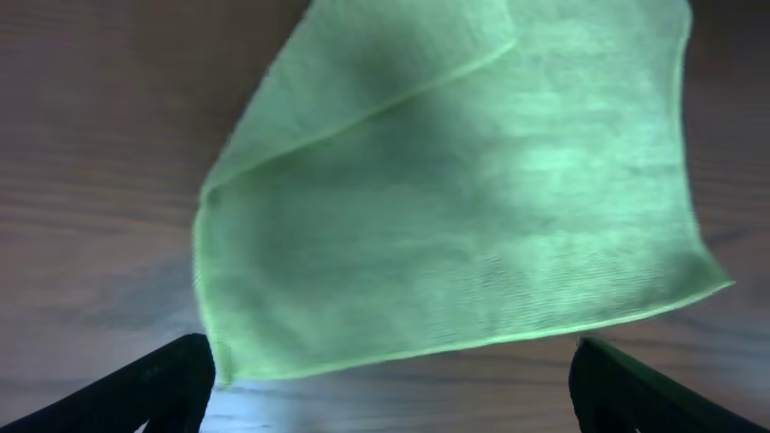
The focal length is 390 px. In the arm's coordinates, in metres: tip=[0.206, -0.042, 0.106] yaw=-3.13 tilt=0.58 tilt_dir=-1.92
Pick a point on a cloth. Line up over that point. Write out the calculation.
Cloth: at (445, 211)
Spot straight below the gripper: (334, 297)
Gap right in the picture ≈ 0.063 m
Gap up in the picture ≈ 0.049 m
Picture right, in the arm's axes = (cos(yaw), sin(yaw)) = (cos(-3.13), sin(-3.13)) = (-1.000, -0.012)
Picture up, in the arm's axes = (-sin(yaw), cos(yaw)) = (0.012, -1.000)
Move = gap right · picture right + gap up · picture up = 0.063 · (-1.000, -0.012) + 0.049 · (0.012, -1.000) = (-0.062, -0.050) m
Target = tip + move = (0.206, -0.042) + (-0.062, -0.050) = (0.144, -0.092) m
Length of the move = √((-0.062)² + (-0.050)²) = 0.080 m
Lined up to begin with (within 0.02 m)? 0.080 ≥ 0.02, so no
